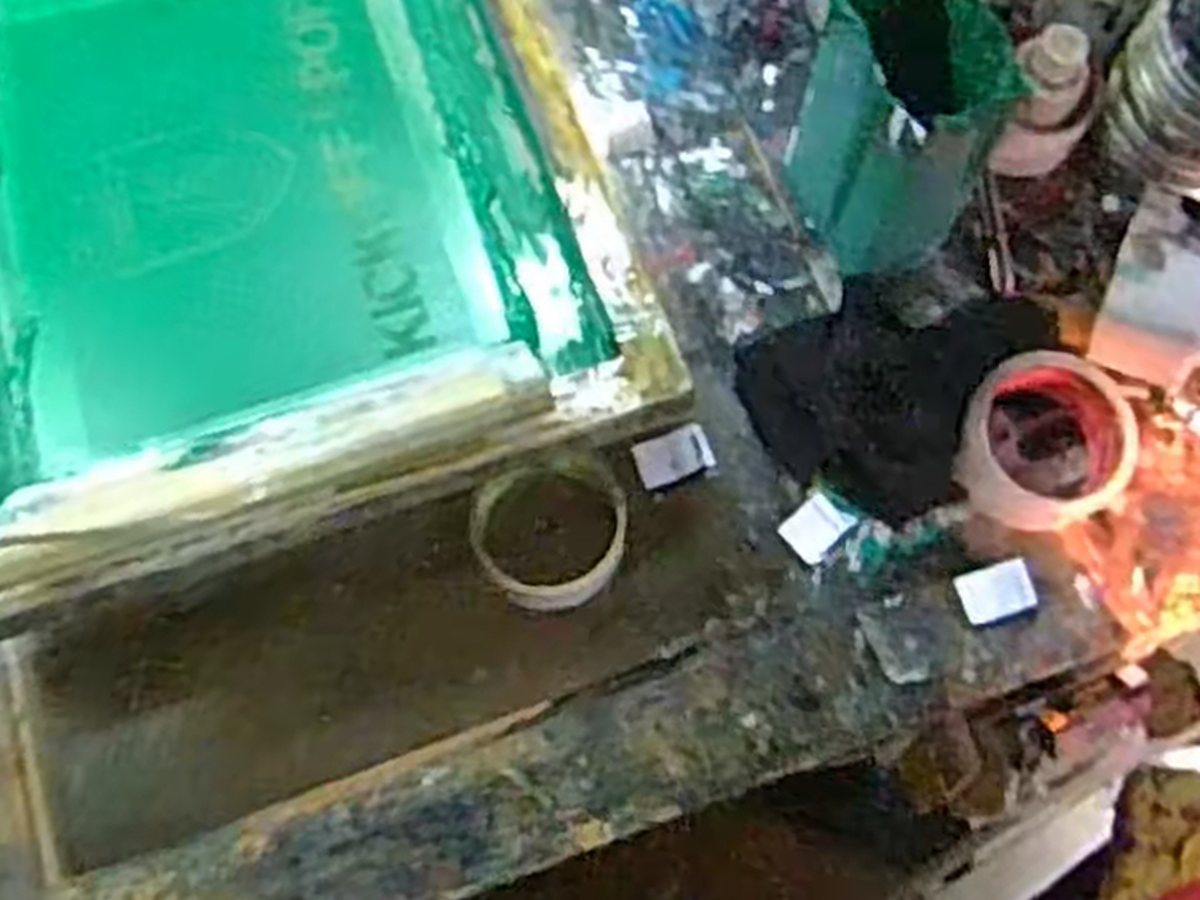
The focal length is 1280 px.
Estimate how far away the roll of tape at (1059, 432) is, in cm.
72.1
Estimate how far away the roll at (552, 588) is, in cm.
70.3
